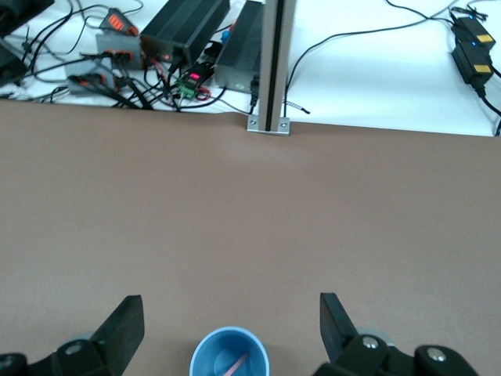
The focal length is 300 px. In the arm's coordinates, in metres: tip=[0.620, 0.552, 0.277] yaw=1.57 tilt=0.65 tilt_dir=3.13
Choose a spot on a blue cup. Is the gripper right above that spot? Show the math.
Blue cup: at (230, 348)
Where the gripper would land: (240, 331)
Gap right in the picture ≈ -0.014 m
Gap up in the picture ≈ -0.012 m
Picture right, in the arm's axes = (cos(yaw), sin(yaw)) = (cos(1.57), sin(1.57)) = (0.001, 1.000)
Picture up, in the arm's axes = (-sin(yaw), cos(yaw)) = (-1.000, 0.001)
Move = gap right × picture right + gap up × picture up = -0.014 × (0.001, 1.000) + (-0.012) × (-1.000, 0.001) = (0.012, -0.014) m
New position = tip + move = (0.620, 0.552) + (0.012, -0.014) = (0.632, 0.538) m
Length of the move = √(0.012² + (-0.014)²) = 0.018 m
Lined up (within 0.02 m)? 0.018 < 0.02, so yes
